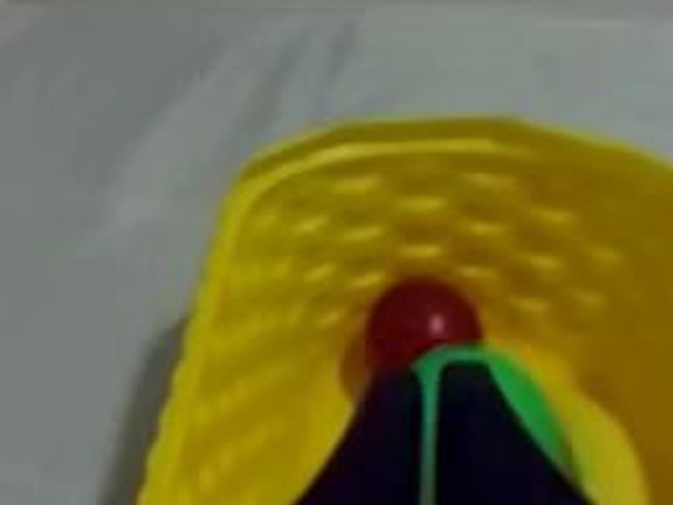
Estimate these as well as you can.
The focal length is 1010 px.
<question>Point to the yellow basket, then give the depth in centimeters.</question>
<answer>(273, 275), 39.3cm</answer>
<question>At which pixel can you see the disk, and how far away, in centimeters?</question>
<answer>The camera can't see the disk from here.</answer>
